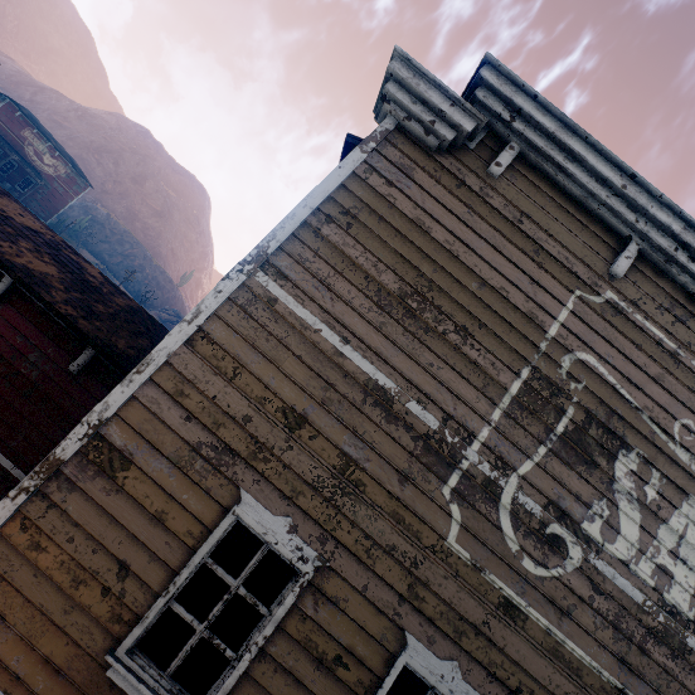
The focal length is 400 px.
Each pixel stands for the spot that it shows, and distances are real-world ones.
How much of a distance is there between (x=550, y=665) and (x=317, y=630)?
2.27 m

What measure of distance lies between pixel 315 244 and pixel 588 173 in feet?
11.5

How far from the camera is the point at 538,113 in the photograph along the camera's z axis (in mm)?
4837

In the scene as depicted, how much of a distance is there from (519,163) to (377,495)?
4330mm

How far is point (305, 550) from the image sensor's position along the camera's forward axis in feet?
12.4

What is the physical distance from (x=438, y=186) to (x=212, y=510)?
4270 millimetres

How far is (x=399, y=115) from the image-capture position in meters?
4.74

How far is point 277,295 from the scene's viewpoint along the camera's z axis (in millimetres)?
4169

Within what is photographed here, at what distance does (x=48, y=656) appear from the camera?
331 cm

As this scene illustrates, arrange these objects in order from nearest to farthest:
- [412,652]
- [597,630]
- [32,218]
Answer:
[412,652] → [597,630] → [32,218]

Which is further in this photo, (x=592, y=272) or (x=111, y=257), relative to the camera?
(x=111, y=257)

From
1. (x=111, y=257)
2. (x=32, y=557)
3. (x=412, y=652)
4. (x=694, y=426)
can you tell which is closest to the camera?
(x=32, y=557)

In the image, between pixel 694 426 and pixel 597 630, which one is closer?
pixel 597 630

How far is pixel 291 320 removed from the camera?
4.15 m

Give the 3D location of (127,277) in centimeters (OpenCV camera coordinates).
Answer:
(-2308, -740, 4120)

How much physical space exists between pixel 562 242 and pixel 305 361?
11.3ft

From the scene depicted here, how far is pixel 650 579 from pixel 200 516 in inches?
180

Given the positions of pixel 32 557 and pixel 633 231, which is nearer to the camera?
pixel 32 557

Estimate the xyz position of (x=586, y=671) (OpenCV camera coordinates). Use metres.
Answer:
(2.29, 3.11, 4.09)

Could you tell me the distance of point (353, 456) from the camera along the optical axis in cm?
403

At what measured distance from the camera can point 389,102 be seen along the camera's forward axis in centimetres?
474

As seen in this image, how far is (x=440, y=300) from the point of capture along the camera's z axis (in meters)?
4.51

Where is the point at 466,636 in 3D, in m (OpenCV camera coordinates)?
(1.11, 2.70, 3.94)
